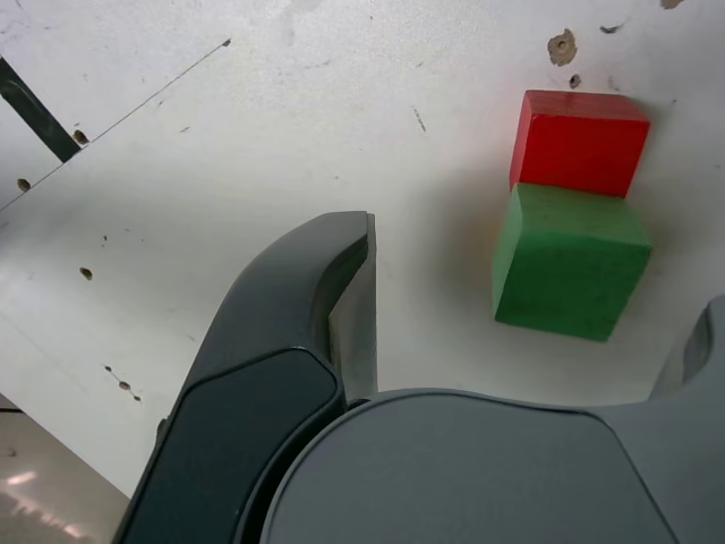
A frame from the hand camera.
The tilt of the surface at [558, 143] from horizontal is 2°.
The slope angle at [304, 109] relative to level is 0°.
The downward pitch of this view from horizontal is 54°.
